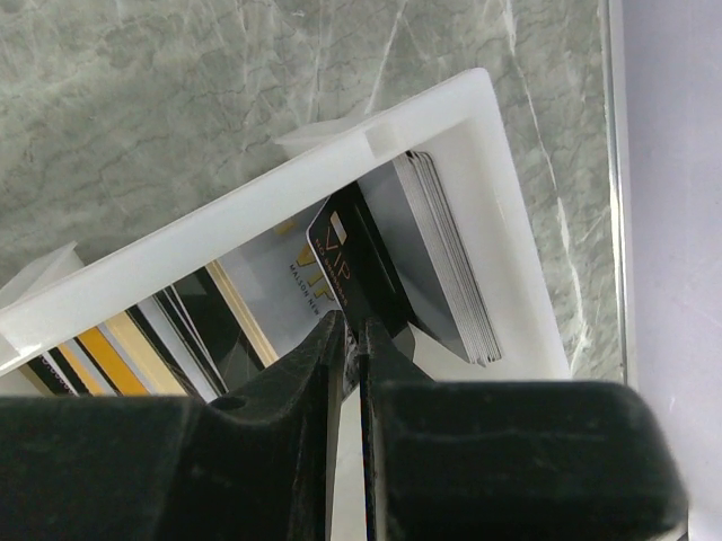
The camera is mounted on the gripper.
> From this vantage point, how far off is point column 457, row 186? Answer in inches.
5
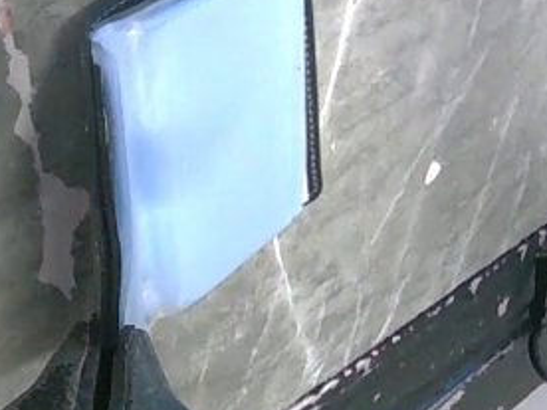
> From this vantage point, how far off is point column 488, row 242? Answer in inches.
16
